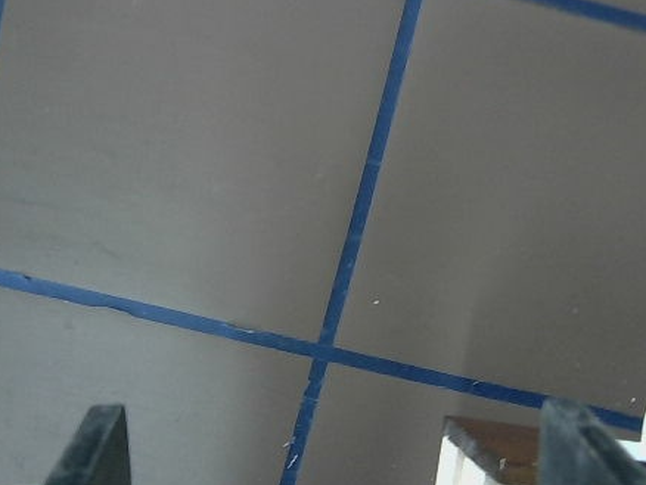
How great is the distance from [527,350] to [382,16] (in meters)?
0.226

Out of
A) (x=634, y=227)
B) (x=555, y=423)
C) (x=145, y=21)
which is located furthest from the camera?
(x=634, y=227)

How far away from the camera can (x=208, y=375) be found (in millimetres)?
424

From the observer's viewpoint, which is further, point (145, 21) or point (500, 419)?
point (500, 419)

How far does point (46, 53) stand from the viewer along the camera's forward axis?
40.2cm

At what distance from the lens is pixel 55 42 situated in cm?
40.1

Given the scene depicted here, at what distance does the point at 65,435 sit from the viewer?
1.373 feet

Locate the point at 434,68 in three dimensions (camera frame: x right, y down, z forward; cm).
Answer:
(6.7, -10.6, 42.3)

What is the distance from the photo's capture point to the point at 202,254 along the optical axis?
0.419m

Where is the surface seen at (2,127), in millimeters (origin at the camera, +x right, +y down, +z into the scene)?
(-194, -70, 403)

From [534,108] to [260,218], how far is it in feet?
0.597

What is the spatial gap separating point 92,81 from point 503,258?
27.5cm

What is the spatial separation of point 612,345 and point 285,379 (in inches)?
8.23

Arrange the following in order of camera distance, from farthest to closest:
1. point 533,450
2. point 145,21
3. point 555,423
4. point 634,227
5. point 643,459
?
point 634,227 → point 145,21 → point 533,450 → point 643,459 → point 555,423

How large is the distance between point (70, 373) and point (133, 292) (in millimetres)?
65

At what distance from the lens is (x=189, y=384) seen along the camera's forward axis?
1.389 feet

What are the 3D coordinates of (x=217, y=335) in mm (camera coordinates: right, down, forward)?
(-66, 58, 423)

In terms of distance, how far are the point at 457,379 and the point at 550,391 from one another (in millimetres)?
61

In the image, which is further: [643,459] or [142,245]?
[142,245]

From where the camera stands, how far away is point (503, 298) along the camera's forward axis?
438 mm

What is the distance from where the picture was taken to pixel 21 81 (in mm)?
402

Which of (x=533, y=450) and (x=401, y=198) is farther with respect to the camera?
(x=401, y=198)

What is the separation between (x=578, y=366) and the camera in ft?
1.464
